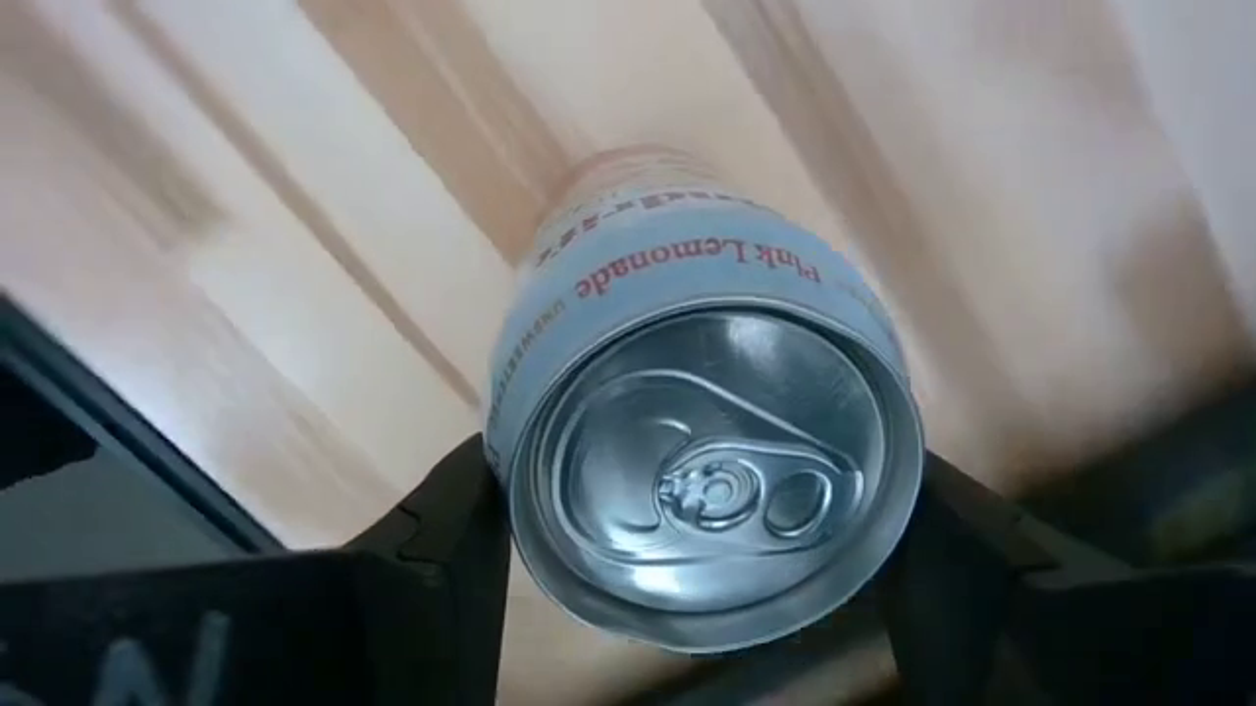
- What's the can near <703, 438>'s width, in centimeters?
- 6 centimeters
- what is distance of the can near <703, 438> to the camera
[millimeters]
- 81 millimeters
